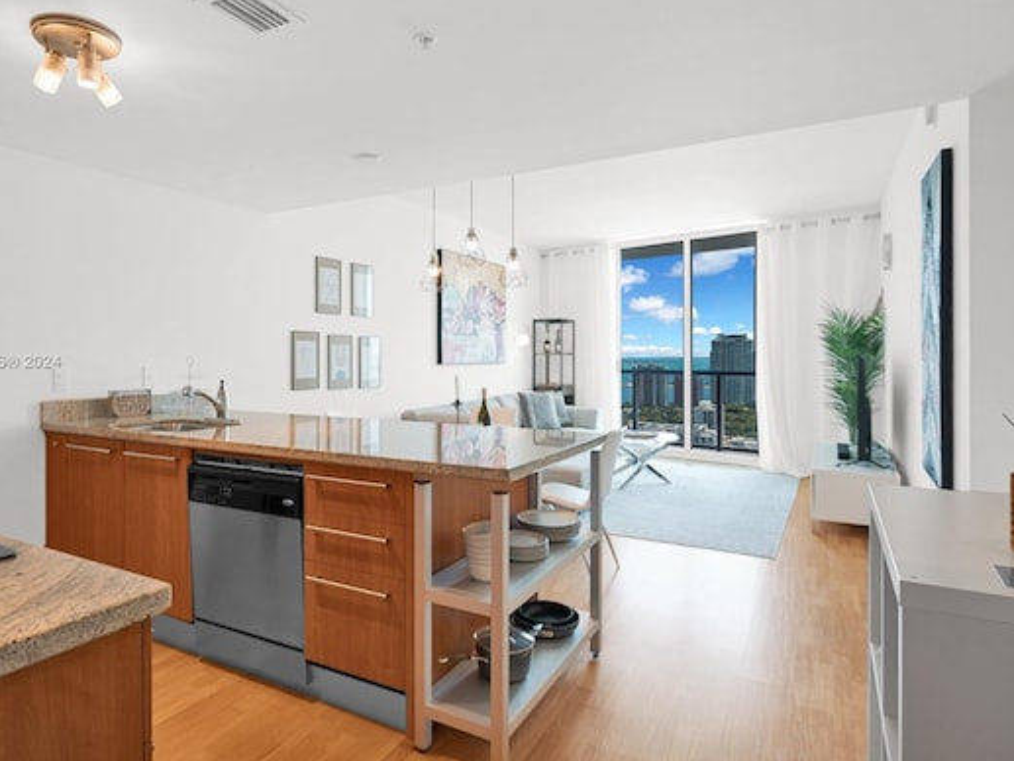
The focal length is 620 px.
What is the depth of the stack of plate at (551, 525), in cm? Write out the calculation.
Endpoints: (515, 516), (579, 531)
Actual size: about 25.3 cm
Size in the image = sqrt((579 - 515)^2 + (531 - 516)^2) = 66 px
Depth = focal length * actual size / size in the image = 620 * 25.3 / 66 = 237.7 cm
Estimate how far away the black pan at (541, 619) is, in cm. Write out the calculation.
Endpoints: (512, 613), (578, 625)
Actual size: about 26.2 cm
Size in the image = sqrt((578 - 512)^2 + (625 - 613)^2) = 67 px
Depth = focal length * actual size / size in the image = 620 * 26.2 / 67 = 242.4 cm
